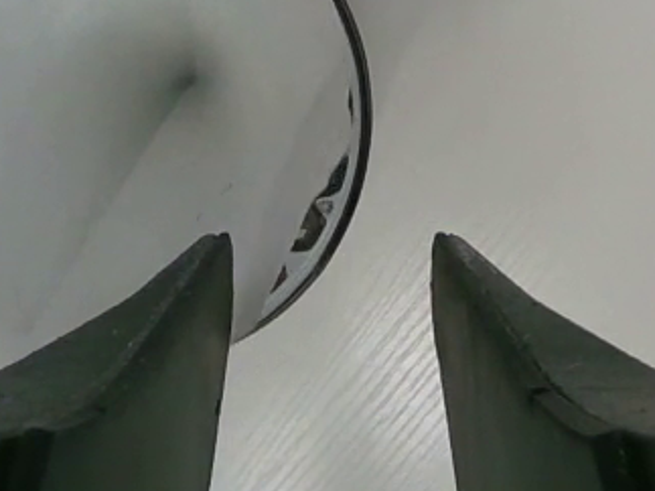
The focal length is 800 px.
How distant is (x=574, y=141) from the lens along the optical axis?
32.1cm

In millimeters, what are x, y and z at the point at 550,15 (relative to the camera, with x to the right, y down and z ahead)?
(90, -93, 312)

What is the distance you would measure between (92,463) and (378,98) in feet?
0.88

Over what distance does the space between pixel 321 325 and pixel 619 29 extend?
17.2cm

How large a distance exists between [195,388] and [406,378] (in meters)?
0.24

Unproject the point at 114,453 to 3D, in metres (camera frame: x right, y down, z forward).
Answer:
(-0.020, 0.019, 0.075)

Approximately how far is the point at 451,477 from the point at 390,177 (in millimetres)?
131

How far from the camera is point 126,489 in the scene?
80 millimetres

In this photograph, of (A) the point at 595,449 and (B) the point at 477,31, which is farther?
(B) the point at 477,31

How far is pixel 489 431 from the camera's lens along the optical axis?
9.8 cm

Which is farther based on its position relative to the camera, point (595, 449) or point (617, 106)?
point (617, 106)

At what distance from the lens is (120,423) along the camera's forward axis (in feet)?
0.25

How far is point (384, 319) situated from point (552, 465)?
0.27m

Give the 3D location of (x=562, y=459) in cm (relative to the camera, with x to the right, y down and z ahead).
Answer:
(1.9, 1.7, 6.7)

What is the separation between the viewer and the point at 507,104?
1.047ft

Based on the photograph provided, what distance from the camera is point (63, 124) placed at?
0.18 m

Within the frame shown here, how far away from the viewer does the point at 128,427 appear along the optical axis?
80 millimetres

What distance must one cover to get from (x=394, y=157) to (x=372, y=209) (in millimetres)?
24

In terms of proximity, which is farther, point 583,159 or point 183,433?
point 583,159

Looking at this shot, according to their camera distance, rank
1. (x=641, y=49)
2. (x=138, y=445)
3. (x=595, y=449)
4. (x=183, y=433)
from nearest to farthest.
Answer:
(x=595, y=449), (x=138, y=445), (x=183, y=433), (x=641, y=49)

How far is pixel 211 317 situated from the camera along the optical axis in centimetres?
12.7

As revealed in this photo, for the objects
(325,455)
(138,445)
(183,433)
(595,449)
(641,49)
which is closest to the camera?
(595,449)

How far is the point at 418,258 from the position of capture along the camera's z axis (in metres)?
0.33
